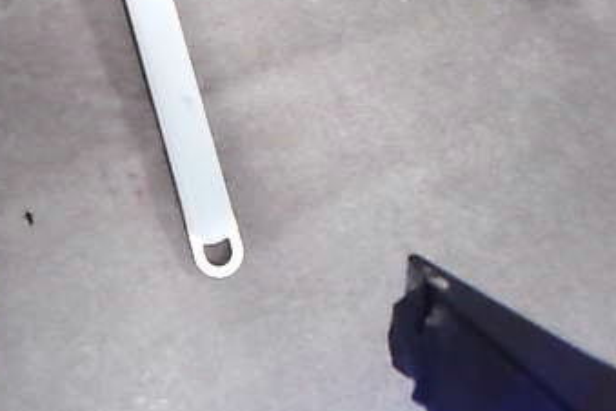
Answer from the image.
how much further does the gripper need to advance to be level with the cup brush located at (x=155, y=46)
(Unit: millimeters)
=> 205 mm in the pointing direction.
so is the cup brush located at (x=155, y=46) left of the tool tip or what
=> Yes
